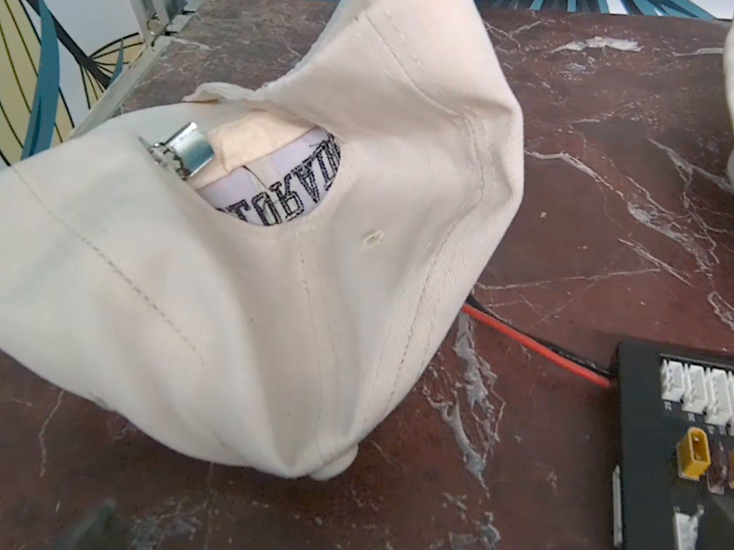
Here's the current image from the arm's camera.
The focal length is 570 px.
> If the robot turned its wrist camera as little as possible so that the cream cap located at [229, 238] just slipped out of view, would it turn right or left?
right
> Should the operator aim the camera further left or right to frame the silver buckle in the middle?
left
